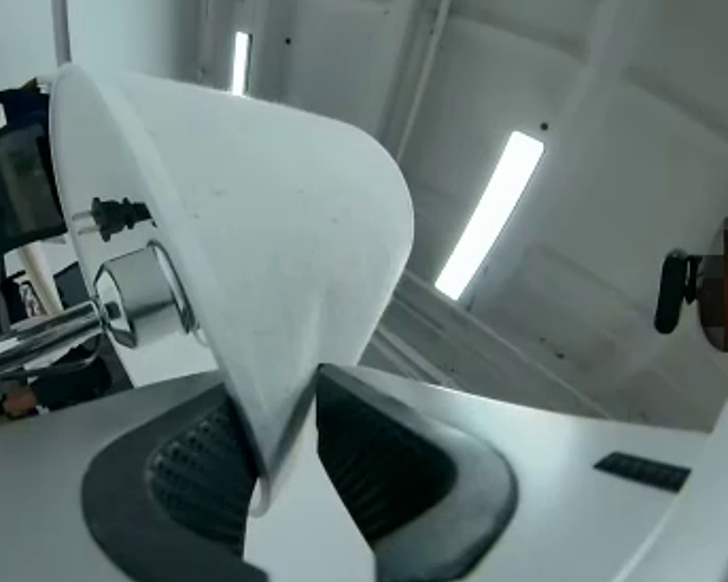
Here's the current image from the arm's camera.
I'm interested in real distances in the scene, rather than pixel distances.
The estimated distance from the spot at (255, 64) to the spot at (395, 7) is 5.4 ft.
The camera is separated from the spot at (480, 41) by 6.4 ft.
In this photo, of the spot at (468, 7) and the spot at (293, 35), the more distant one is the spot at (293, 35).
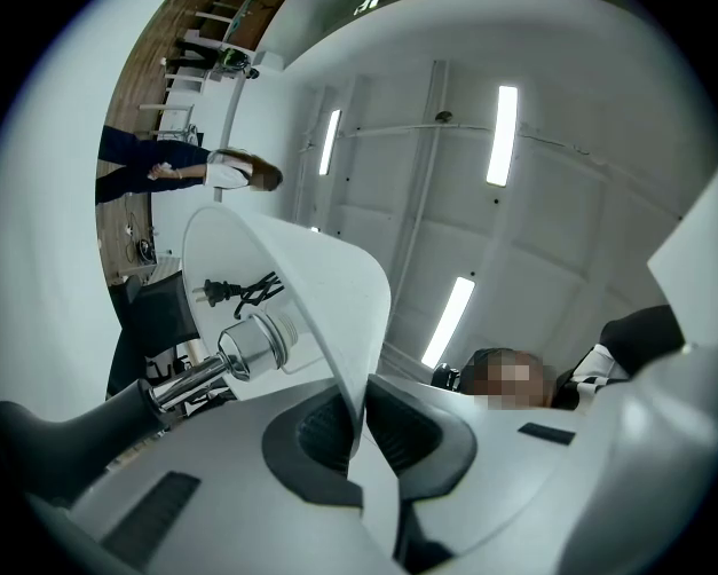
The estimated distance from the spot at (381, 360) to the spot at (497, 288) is 7.4 ft.
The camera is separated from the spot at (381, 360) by 9.9 ft.
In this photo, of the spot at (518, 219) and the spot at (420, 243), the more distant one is the spot at (420, 243).
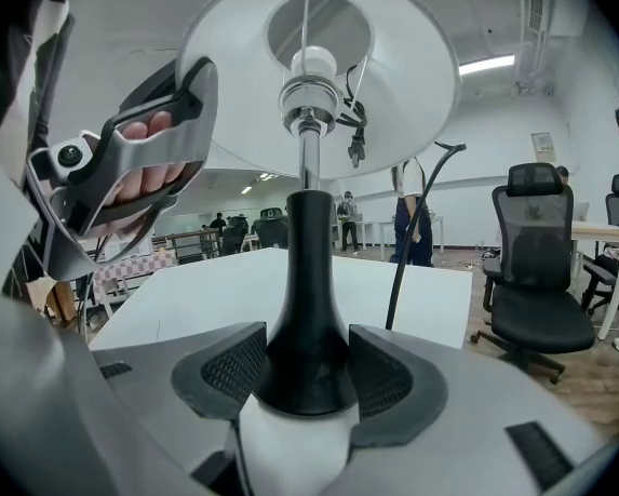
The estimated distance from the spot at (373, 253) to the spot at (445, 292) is 11.6 ft.
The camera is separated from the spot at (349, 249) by 14.1 ft.
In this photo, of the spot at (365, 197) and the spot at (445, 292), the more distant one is the spot at (365, 197).
